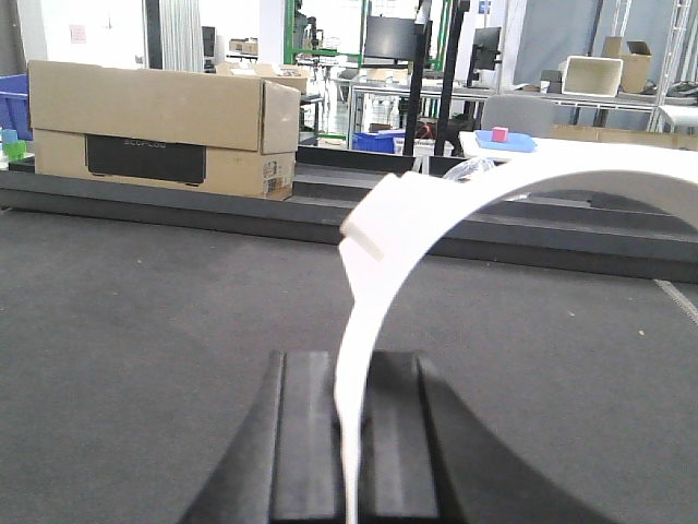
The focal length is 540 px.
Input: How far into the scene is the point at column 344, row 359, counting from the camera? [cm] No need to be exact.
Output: 10cm
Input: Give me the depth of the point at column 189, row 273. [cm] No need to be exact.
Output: 88cm
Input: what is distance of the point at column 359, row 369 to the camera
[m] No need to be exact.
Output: 0.10m
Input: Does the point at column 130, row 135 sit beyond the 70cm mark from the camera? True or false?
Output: true
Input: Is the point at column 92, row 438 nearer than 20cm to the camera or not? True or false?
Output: false
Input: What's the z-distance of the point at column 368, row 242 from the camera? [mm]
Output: 133mm
